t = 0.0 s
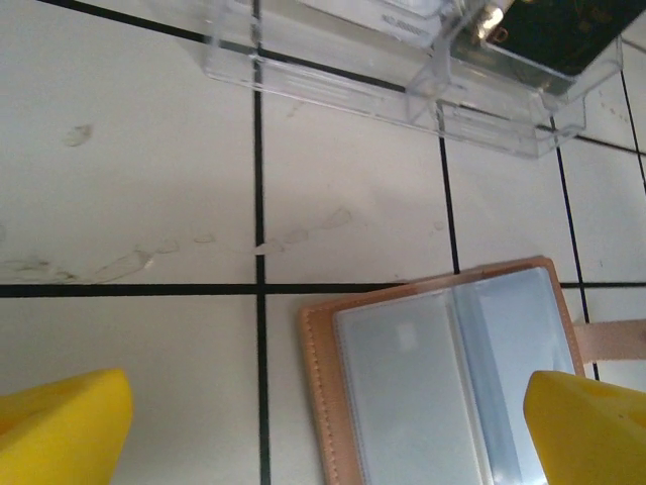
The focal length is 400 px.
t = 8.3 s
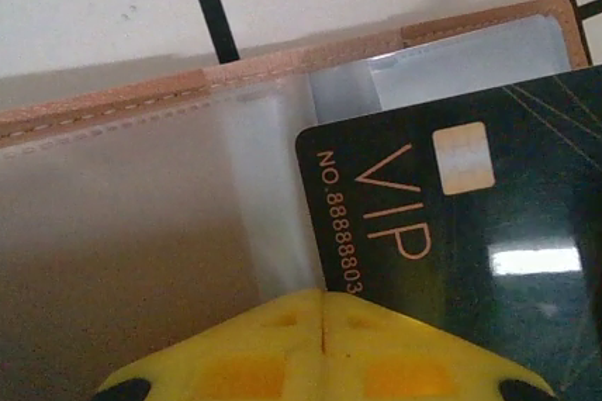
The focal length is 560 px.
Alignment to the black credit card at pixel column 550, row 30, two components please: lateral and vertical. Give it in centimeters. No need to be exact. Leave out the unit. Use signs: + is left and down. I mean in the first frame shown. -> [-10, -8]
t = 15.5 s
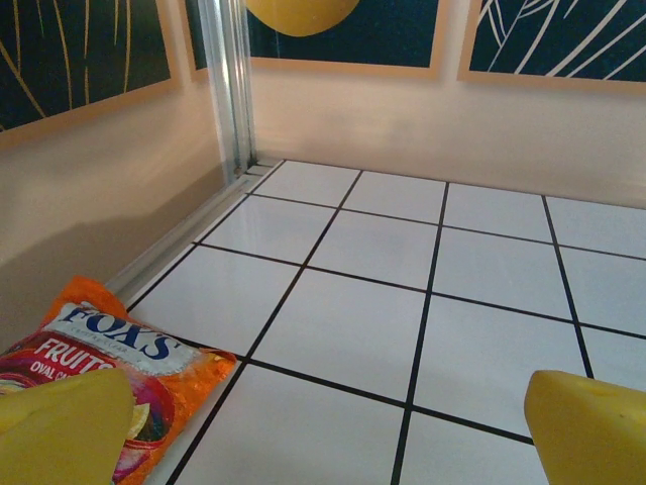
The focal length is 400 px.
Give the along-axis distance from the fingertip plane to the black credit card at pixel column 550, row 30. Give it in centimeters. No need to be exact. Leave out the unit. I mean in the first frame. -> 14
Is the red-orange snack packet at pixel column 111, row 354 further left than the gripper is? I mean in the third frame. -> Yes
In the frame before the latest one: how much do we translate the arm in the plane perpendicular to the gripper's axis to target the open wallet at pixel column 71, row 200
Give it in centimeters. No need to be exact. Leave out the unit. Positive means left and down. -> [4, -3]
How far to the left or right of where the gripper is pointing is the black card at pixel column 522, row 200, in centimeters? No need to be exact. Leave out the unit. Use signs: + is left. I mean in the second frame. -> -3
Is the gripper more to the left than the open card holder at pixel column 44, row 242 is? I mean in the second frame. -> No
